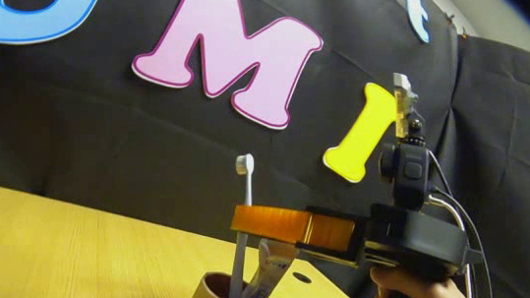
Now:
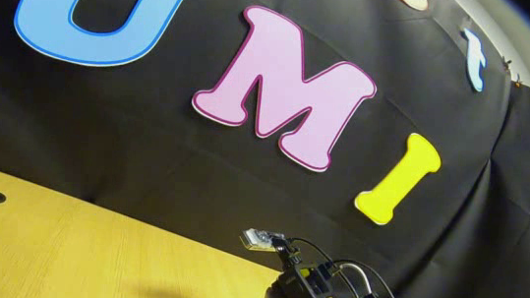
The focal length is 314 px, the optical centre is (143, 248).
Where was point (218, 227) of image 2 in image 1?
[182, 204]
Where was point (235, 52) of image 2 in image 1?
[171, 15]
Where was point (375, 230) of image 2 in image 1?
[349, 189]
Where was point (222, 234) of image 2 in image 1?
[187, 212]
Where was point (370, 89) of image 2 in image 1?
[316, 42]
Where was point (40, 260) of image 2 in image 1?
out of view
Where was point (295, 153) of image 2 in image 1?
[251, 111]
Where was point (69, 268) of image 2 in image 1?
[14, 254]
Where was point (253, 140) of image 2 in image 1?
[203, 101]
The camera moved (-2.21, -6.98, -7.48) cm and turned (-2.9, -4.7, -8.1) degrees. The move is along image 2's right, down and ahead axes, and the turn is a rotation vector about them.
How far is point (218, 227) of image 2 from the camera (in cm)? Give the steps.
Same point in image 1: (182, 204)
Lens distortion: too large to triangulate
Estimated depth ≈ 74.3 cm
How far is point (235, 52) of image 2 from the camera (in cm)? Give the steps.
Same point in image 1: (171, 15)
Lens distortion: too large to triangulate
Estimated depth ≈ 47.0 cm
